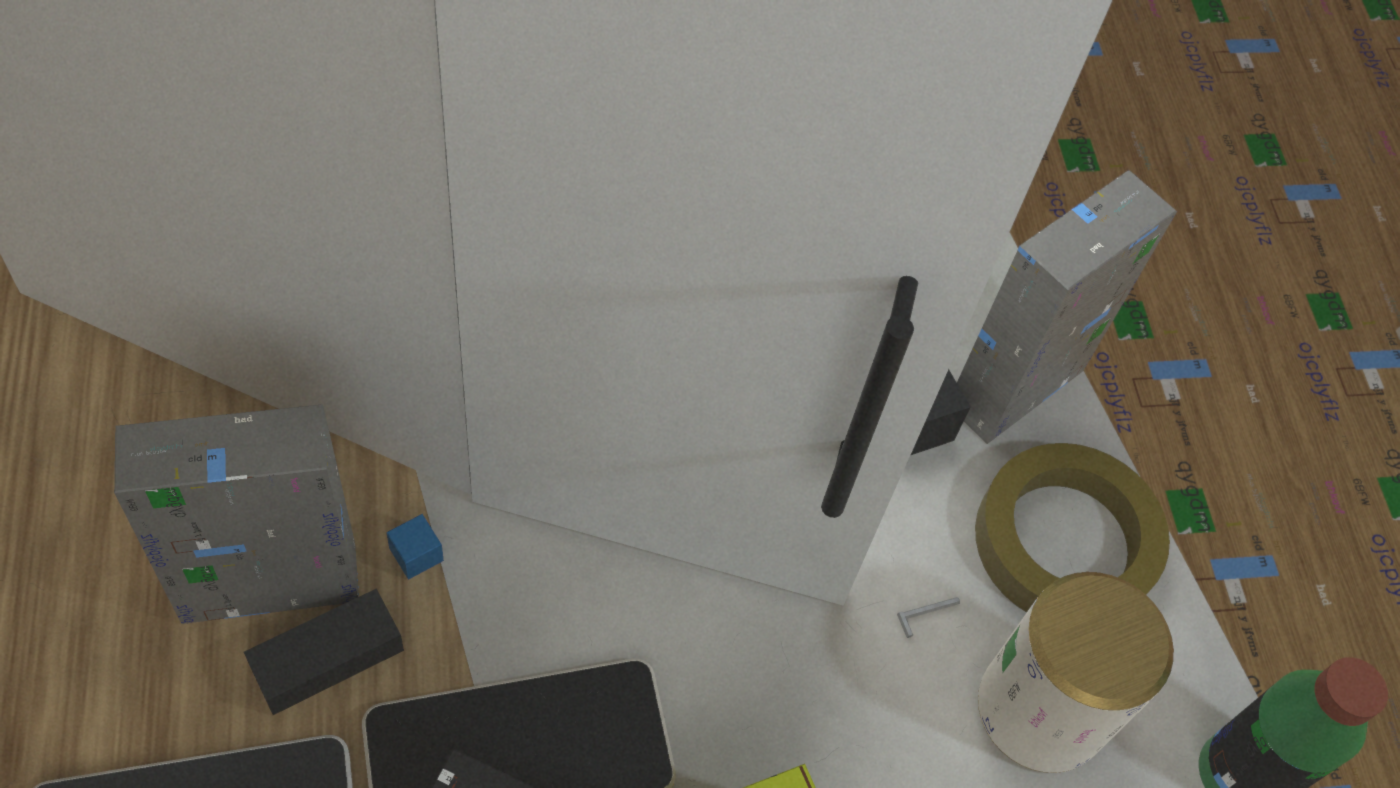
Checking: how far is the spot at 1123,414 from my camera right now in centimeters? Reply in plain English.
The spot at 1123,414 sits about 208.6 cm away.
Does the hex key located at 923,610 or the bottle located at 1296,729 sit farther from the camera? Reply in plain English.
The hex key is farther.
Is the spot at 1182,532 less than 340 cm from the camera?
Yes.
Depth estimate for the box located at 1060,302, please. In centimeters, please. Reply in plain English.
That's 80.0 cm.
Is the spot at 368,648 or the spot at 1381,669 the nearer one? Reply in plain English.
I'd say the spot at 368,648.
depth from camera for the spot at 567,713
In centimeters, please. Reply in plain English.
80.8 cm, roughly.
